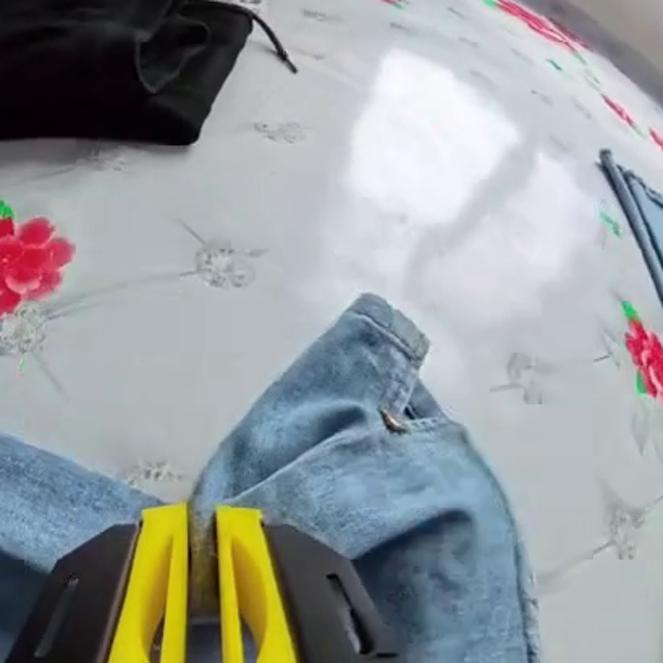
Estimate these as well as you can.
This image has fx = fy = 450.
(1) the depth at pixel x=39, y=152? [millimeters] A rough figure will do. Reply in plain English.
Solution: Seen from the camera, pixel x=39, y=152 lies at a depth of 266 millimetres.
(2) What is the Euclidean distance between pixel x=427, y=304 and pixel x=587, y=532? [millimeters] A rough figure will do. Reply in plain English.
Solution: The distance separating pixel x=427, y=304 and pixel x=587, y=532 is roughly 165 millimetres.
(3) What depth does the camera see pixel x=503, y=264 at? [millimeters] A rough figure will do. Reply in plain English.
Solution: Relative to the camera, pixel x=503, y=264 sits at a depth of 332 millimetres.
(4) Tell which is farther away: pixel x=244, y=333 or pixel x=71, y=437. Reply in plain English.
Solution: Between pixel x=244, y=333 and pixel x=71, y=437, the more distant from the lens is pixel x=244, y=333.
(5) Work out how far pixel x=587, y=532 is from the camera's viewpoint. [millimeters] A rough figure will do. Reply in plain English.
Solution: The distance between the lens and pixel x=587, y=532 is 248 millimetres.
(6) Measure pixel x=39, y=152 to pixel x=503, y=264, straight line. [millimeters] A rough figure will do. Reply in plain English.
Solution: Going straight from pixel x=39, y=152 to pixel x=503, y=264 covers 315 millimetres.
